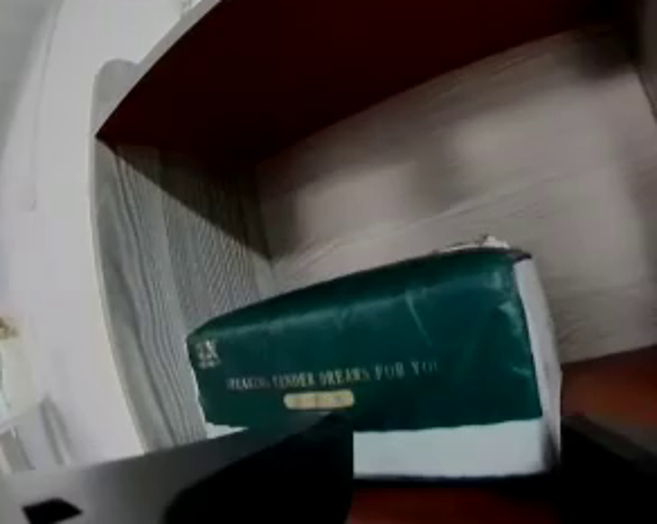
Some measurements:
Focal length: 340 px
**Quick sanity check: the pack at pixel [372, 356] more than 300 mm out from the camera? Return a boolean.**
False

**What is the direct line distance between point [176, 183] and the pack at pixel [372, 356]?**
201 mm.

**Estimate how far point [372, 176] lies from point [194, 154] in the physical scene.**
133 mm.

